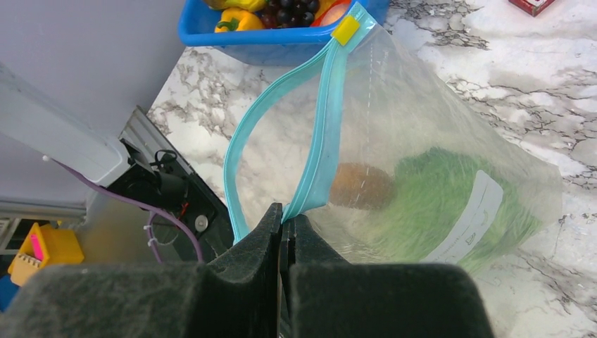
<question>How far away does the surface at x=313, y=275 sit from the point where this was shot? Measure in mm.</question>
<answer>approximately 34 millimetres</answer>
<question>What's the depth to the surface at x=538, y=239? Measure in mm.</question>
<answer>approximately 291 millimetres</answer>
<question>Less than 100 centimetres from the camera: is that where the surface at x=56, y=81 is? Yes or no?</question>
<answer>yes</answer>
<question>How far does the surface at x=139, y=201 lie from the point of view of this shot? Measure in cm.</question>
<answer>approximately 47.6 centimetres</answer>
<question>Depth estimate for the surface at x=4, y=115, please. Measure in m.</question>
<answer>approximately 0.312 metres</answer>
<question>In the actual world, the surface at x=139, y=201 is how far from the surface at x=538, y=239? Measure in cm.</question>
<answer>approximately 51.7 centimetres</answer>
